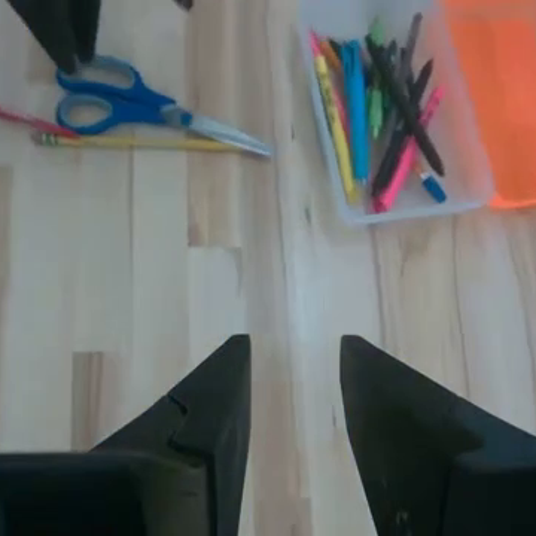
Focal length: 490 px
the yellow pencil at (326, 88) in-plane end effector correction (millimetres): right 56 / up 58
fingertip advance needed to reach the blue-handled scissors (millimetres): 337
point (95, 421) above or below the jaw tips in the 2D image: below
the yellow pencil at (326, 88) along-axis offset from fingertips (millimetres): 357
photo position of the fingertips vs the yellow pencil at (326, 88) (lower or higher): lower
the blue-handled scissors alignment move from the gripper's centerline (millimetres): left 109 / up 45
